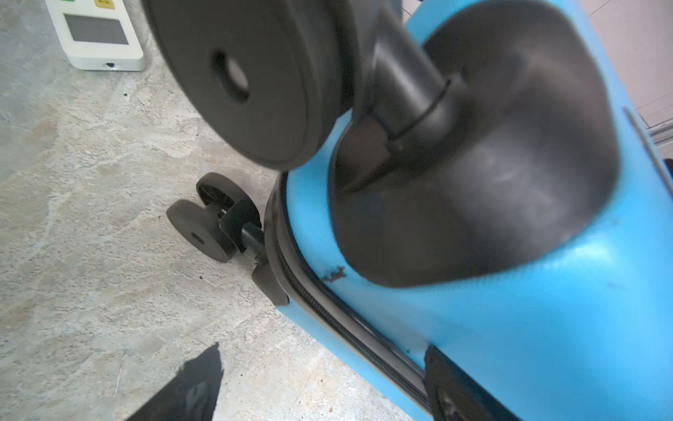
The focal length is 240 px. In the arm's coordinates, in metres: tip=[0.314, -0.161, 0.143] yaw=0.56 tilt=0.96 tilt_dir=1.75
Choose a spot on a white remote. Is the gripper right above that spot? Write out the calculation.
White remote: pixel (92, 24)
Where the gripper would land: (248, 343)
Gap right in the picture ≈ -0.167 m
Gap up in the picture ≈ 0.245 m
Picture right, in the arm's axes = (cos(yaw), sin(yaw)) = (cos(0.56), sin(0.56)) = (0.847, 0.531)
Picture up, in the arm's axes = (-sin(yaw), cos(yaw)) = (-0.531, 0.847)
Move = gap right × picture right + gap up × picture up = -0.167 × (0.847, 0.531) + 0.245 × (-0.531, 0.847) = (-0.272, 0.119) m
Target = tip + move = (0.314, -0.161) + (-0.272, 0.119) = (0.042, -0.042) m
Distance to move = √((-0.272)² + 0.119²) = 0.297 m
Lined up (within 0.02 m)? 0.297 ≥ 0.02, so no
